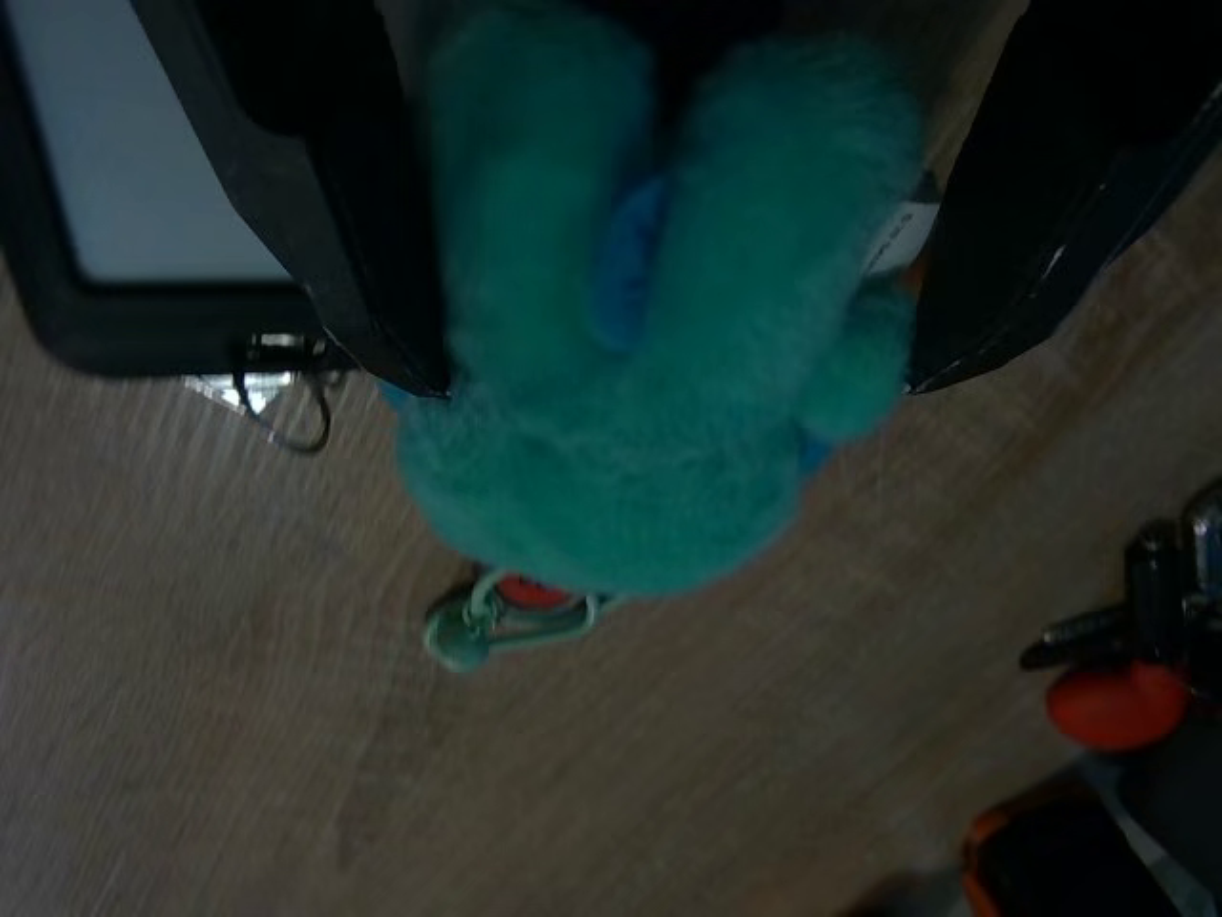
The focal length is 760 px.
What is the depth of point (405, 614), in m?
0.18
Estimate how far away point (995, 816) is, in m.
0.35
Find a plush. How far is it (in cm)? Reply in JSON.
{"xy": [669, 333], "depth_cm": 8.5}
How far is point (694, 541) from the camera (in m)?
0.11
